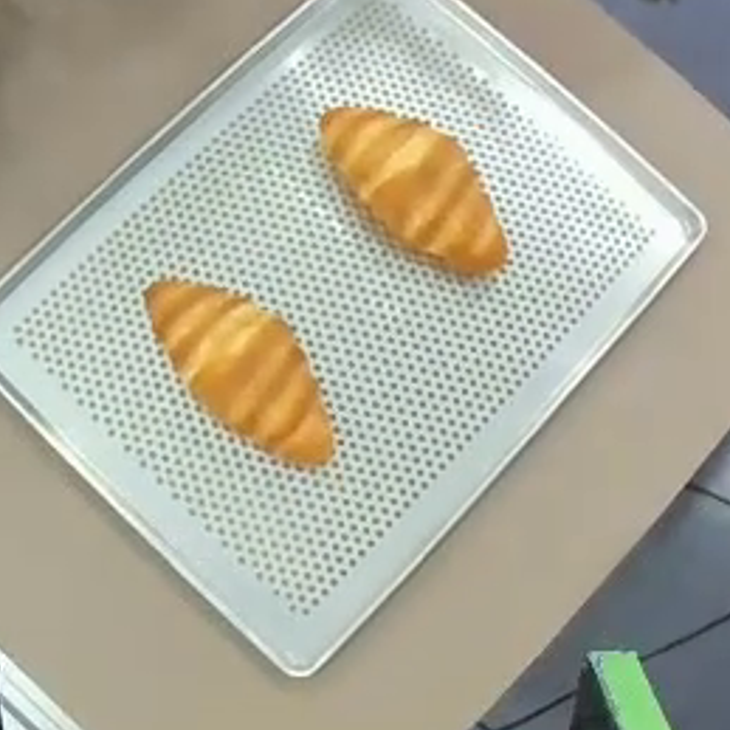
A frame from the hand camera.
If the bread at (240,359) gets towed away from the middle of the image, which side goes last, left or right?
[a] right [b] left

[a]

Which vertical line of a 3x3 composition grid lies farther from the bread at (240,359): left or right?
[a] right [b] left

[a]

